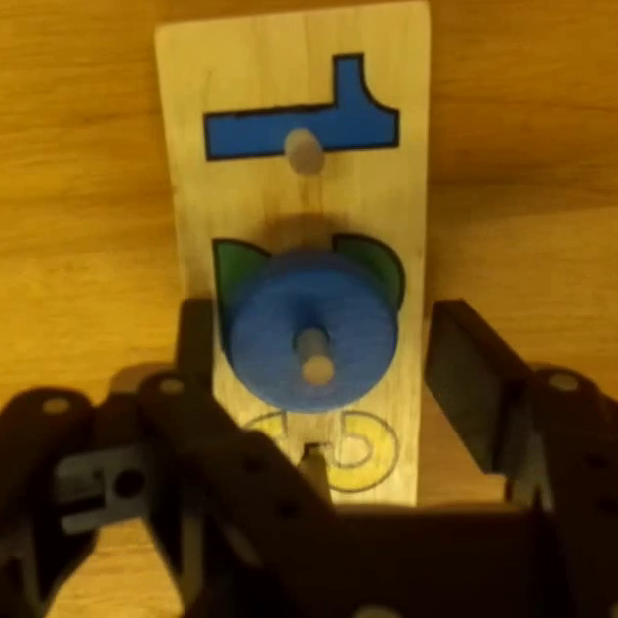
Input: Tell me the distance from the viewpoint to the blue disc.
Output: 6.1 in
Input: Tell me the distance from the viewpoint to the blue numeral.
Output: 5.9 in
Input: Tell me the distance from the viewpoint to the wooden board.
Output: 6.2 in
